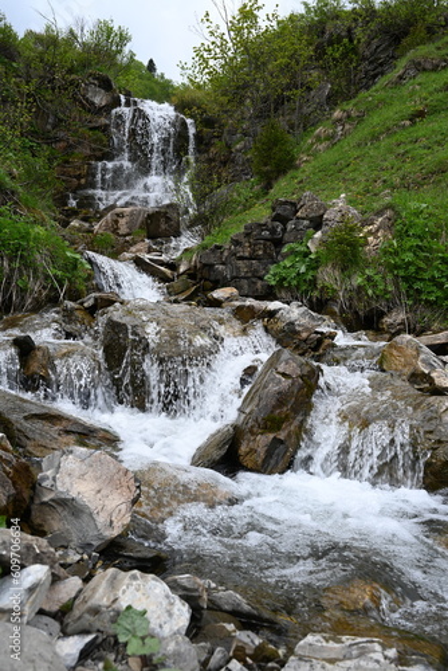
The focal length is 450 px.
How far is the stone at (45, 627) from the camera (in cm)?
243.2
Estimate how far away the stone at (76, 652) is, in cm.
231.5
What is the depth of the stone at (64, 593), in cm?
264.3
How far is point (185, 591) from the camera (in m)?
3.027
